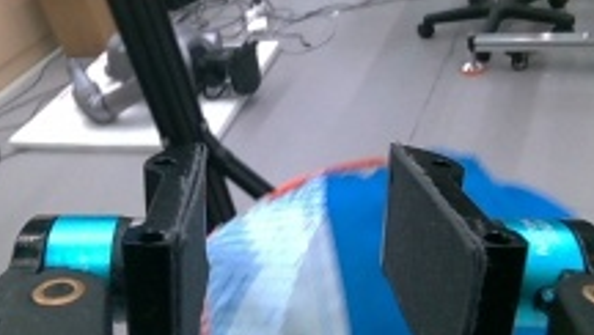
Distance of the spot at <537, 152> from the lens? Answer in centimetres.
155.0 centimetres
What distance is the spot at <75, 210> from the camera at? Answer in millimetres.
1745 millimetres
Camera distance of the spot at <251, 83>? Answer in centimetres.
201.5 centimetres
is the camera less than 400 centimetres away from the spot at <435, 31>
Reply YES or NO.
YES
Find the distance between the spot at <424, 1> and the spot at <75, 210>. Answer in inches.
60.8 inches
